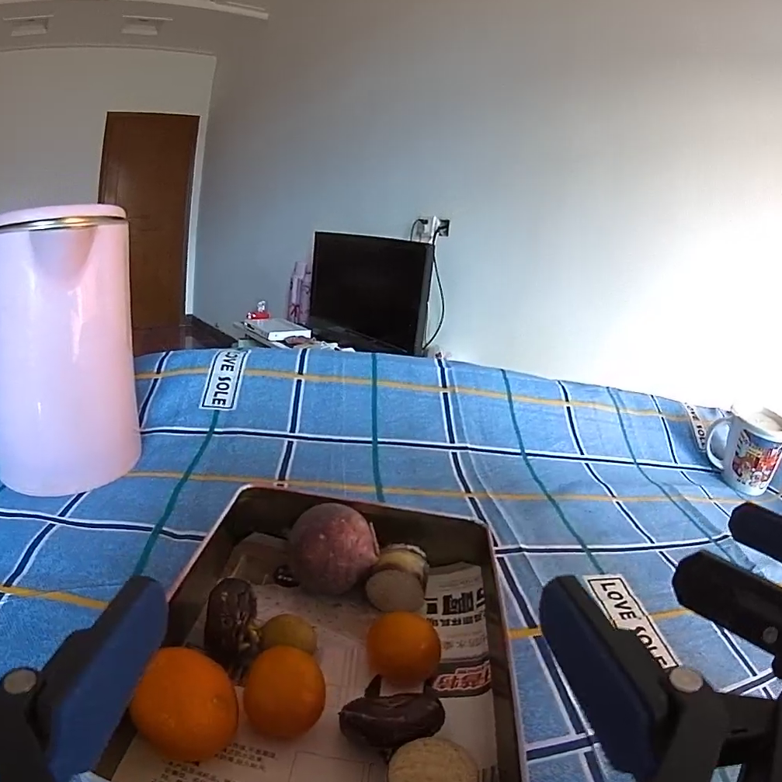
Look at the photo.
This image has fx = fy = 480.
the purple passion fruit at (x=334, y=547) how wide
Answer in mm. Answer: approximately 50 mm
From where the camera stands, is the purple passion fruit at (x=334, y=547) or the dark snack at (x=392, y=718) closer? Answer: the dark snack
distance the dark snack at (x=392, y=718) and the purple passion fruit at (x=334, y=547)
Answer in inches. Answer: approximately 4.0 in
